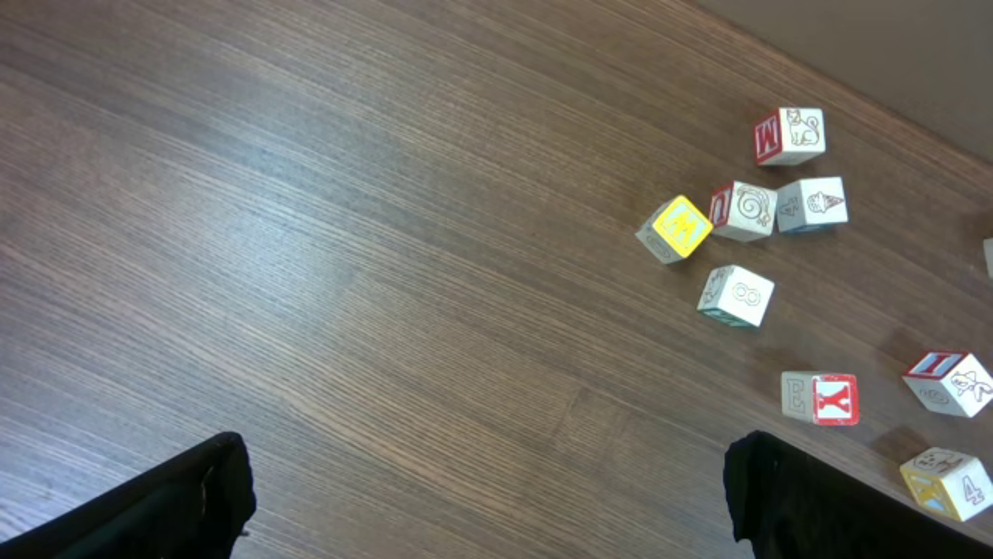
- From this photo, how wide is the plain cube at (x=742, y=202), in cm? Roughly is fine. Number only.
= 4
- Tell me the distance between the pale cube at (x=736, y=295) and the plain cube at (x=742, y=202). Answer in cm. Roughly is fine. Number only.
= 6
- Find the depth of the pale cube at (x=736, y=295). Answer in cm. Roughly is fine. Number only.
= 31
